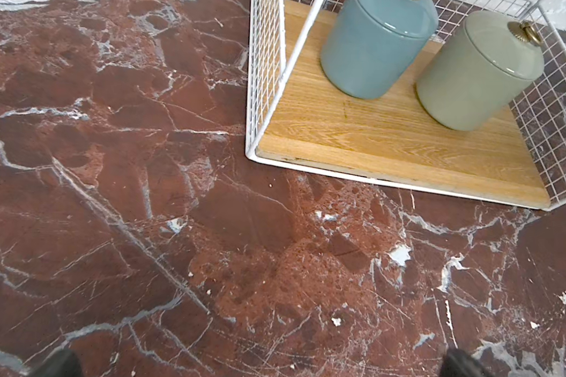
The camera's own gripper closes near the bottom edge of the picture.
Quick one: depth of the beige canister at (488, 61)? About 290 millimetres.
Is the beige canister at (488, 61) leftward or rightward of the gripper? Right.
In your own frame, how far and which ways do you need to move to touch the blue-grey tea canister at (385, 28)? Right by 96 millimetres, up by 51 millimetres and forward by 225 millimetres.
